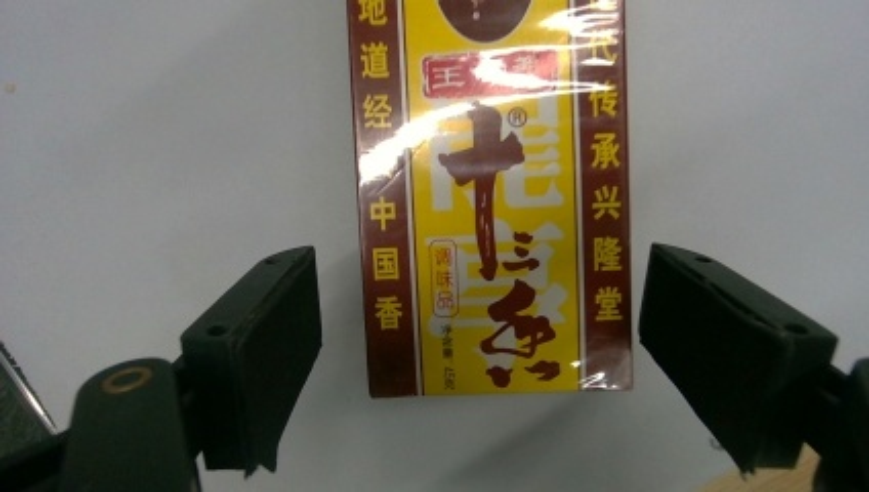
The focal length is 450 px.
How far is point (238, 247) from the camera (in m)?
0.120
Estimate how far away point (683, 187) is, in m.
0.115
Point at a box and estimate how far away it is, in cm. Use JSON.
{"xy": [490, 103], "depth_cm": 9.2}
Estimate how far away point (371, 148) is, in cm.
9.4
